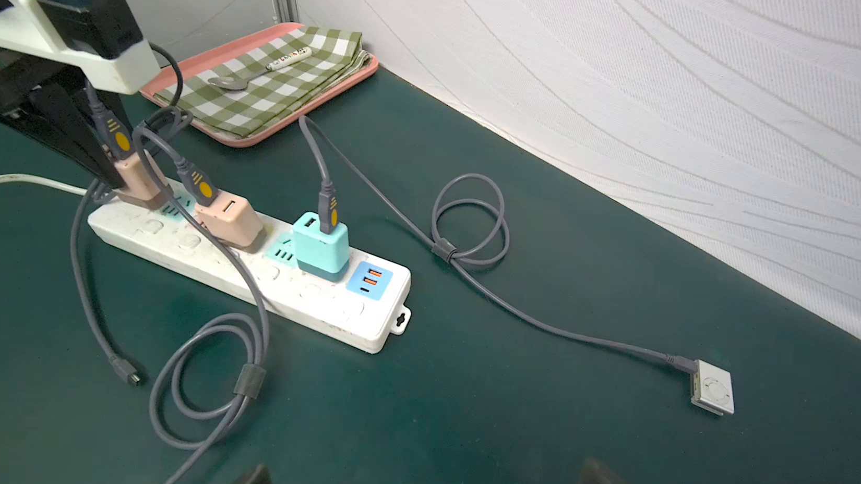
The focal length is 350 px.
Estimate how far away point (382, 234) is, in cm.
40.5
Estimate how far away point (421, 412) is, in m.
0.292
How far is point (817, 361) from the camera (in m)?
0.368
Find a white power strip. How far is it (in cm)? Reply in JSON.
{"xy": [321, 308], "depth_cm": 30.8}
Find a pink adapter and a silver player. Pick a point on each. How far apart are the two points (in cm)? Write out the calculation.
Pink adapter: at (141, 184), depth ≈ 30.4 cm
Silver player: at (713, 388), depth ≈ 31.9 cm
Offset in the image plane ≈ 53.4 cm
Depth offset = 31.9 − 30.4 = 1.5 cm
Total distance = √(offset in the image plane² + depth offset²) = √(53.4² + 1.5²) = 53.4 cm
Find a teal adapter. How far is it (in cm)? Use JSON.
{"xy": [321, 245], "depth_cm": 29.4}
